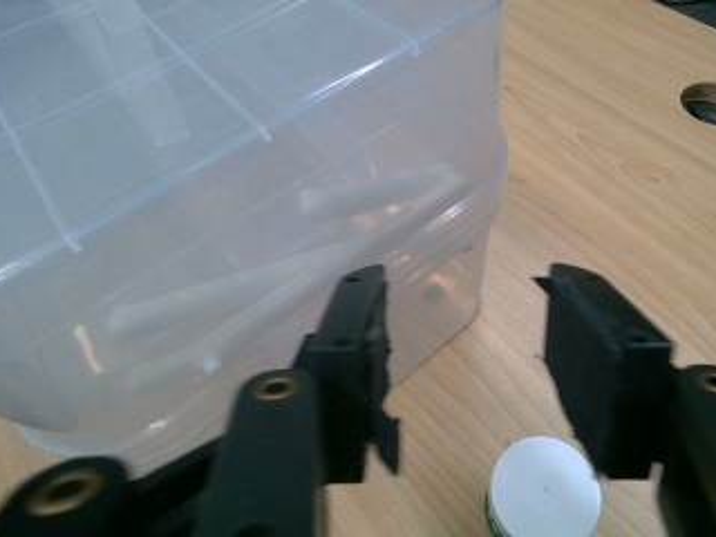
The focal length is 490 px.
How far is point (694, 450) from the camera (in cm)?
6.0
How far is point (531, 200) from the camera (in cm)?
32.0
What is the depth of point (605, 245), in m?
0.30
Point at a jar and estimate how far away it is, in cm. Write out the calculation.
Pixel: (542, 491)
Opposite edges: (491, 486), (600, 486)
Size in the image = 600 - 491 = 109 px
Real size ~ 3.9 cm
Distance = focal length * real size / size in the image = 490 * 3.9 / 109 = 17.5 cm
